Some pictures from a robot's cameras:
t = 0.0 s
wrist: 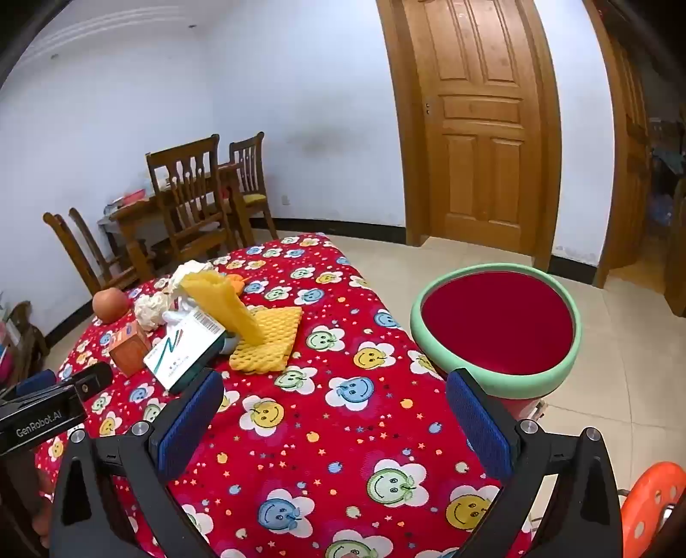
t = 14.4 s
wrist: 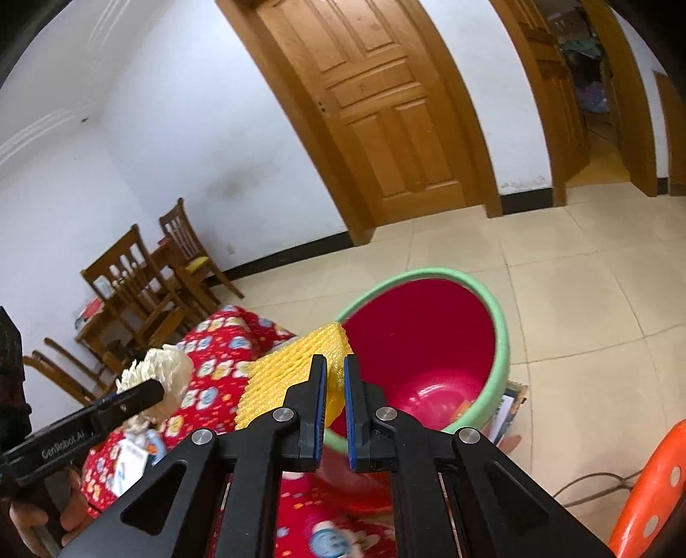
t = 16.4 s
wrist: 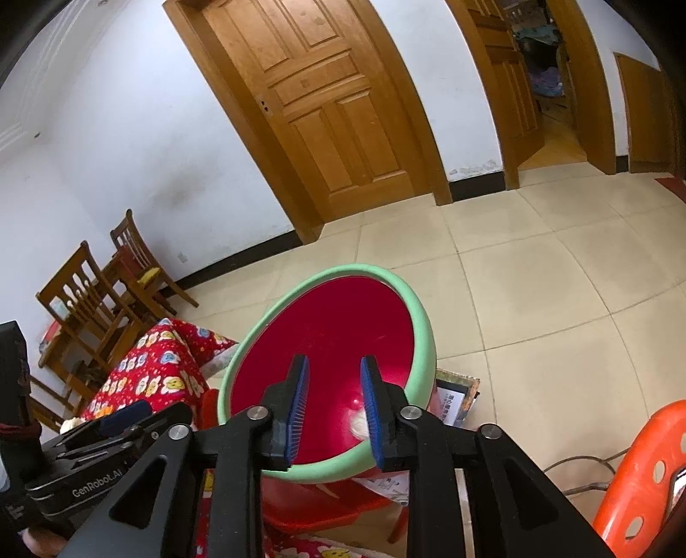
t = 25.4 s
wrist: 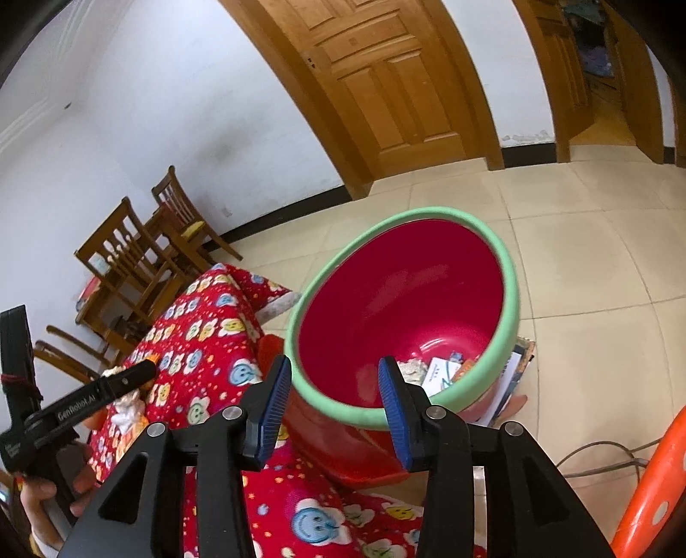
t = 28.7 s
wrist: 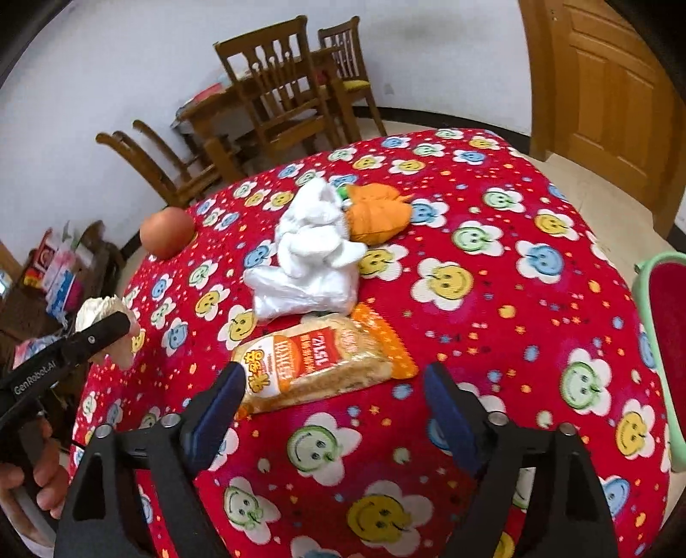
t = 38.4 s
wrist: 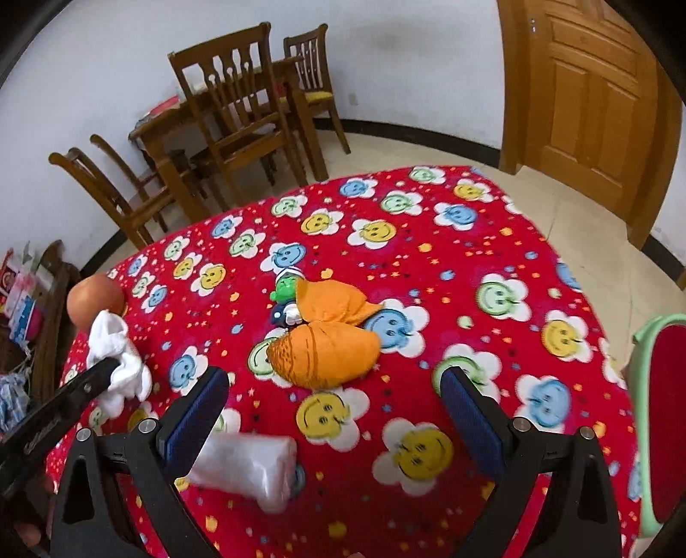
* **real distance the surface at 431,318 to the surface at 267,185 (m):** 1.650
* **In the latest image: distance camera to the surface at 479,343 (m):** 0.131
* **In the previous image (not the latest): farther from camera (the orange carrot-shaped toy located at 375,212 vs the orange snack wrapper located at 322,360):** orange carrot-shaped toy
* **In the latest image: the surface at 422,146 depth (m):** 1.489
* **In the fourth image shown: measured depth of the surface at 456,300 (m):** 0.367
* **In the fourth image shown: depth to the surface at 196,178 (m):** 1.855
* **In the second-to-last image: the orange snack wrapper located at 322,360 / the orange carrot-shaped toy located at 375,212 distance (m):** 0.111
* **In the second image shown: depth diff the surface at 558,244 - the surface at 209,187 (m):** -0.908
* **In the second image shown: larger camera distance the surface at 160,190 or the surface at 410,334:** surface at 160,190
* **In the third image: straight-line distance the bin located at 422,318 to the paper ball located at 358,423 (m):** 0.263
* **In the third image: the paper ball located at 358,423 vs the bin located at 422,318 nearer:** bin
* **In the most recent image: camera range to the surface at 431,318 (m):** 0.148
